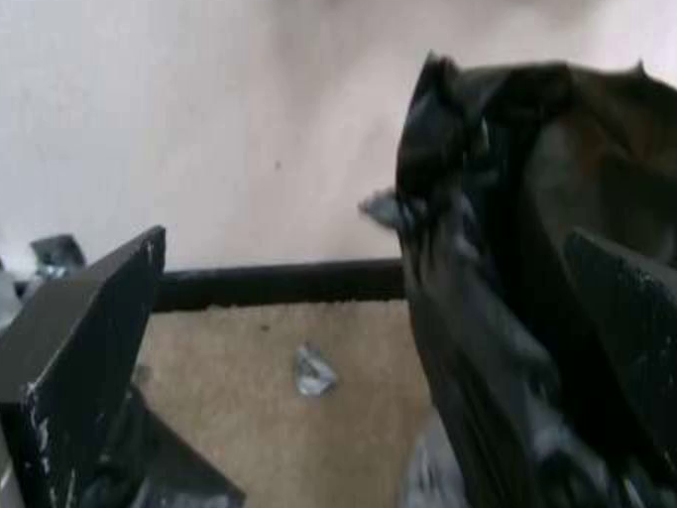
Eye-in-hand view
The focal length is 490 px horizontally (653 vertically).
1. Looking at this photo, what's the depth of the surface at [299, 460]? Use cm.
52cm
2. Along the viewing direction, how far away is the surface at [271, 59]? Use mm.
477mm
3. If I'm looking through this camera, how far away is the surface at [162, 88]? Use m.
0.49m
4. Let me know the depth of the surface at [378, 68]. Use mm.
489mm
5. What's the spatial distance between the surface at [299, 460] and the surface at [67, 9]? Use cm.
41cm
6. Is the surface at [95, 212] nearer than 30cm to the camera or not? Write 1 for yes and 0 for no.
0
